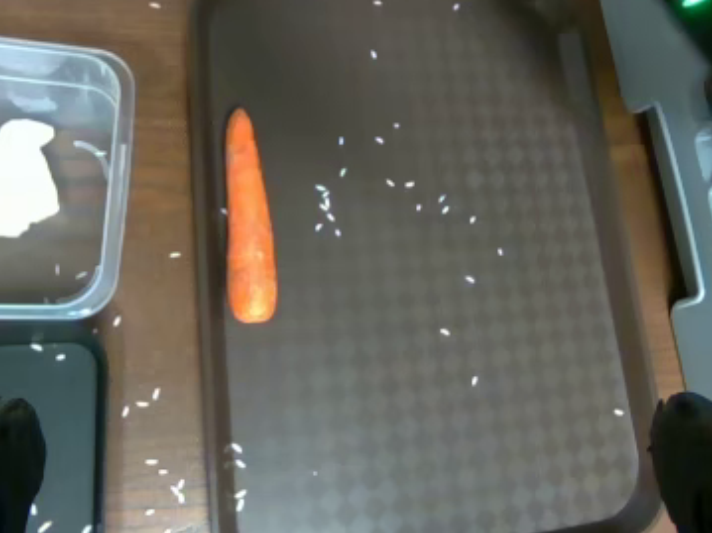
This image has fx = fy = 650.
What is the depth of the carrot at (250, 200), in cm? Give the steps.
Physical size ≈ 13.0 cm
Edges: (249, 117), (253, 321)
Size in the image = √((253 - 249)² + (321 - 117)²) = 204 px
Depth = focal length × physical size / size in the image = 650 × 13.0 / 204 = 41.4 cm
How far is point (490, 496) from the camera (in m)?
0.402
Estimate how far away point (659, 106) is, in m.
0.481
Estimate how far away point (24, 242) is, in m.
0.371
